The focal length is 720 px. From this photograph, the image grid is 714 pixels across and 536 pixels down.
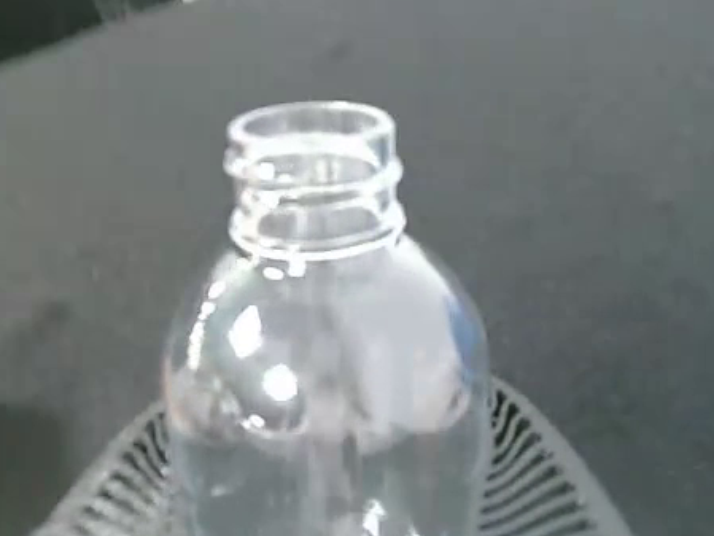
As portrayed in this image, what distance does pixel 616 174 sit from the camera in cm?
27.9

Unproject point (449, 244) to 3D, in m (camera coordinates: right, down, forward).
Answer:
(0.035, -0.009, 0.274)

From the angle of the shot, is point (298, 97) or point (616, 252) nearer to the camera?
point (616, 252)

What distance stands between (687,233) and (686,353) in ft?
0.166

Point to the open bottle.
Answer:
[325,388]

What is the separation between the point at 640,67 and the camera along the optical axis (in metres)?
0.314

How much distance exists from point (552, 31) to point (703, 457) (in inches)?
8.47

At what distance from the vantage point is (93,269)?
30.5 centimetres

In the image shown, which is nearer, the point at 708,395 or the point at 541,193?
the point at 708,395

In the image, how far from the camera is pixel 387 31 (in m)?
0.367

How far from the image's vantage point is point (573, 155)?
290 mm

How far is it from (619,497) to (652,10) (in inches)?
9.34

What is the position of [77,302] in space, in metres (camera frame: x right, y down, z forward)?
(-0.113, 0.014, 0.296)

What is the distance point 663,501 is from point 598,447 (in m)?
0.023

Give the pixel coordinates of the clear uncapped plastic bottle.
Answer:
(317, 310)

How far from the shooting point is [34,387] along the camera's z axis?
0.274 m

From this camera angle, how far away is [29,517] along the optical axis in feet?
0.788

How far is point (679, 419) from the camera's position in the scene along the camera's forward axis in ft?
0.702

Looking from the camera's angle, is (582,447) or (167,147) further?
(167,147)
